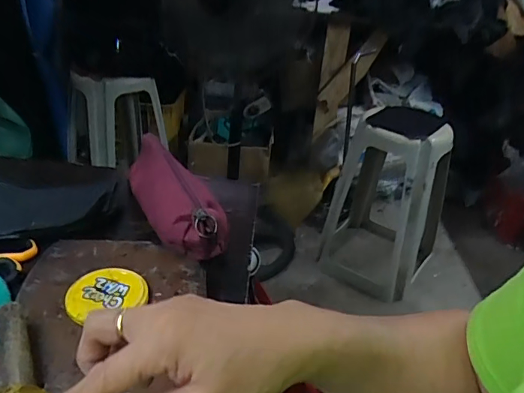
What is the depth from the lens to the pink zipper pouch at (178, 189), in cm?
57.4
